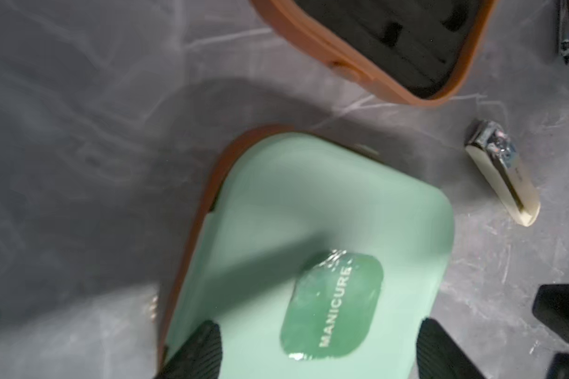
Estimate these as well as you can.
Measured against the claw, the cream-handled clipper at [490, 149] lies right.
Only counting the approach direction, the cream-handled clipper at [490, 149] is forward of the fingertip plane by 8.9 centimeters.
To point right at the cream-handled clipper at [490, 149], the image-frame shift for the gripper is up.
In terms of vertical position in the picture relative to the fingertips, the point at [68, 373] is further down.
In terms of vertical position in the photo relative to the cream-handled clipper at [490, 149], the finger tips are further down.
